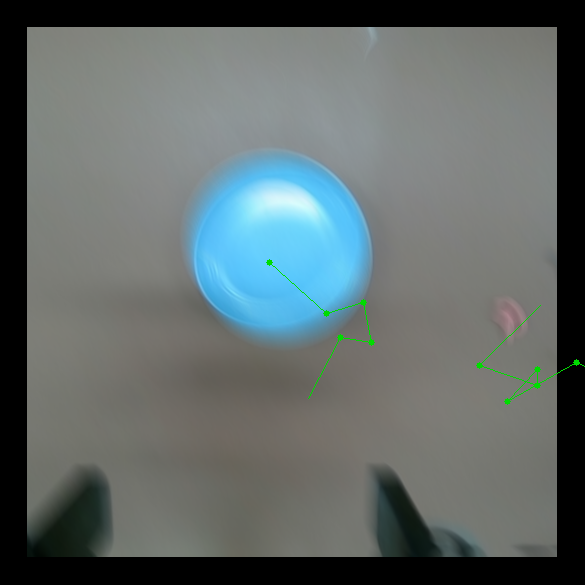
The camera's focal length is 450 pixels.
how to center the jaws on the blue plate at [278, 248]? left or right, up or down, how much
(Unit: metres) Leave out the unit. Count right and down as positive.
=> [+0.020, -0.104]
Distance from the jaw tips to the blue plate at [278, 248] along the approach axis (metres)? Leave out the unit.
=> 0.366
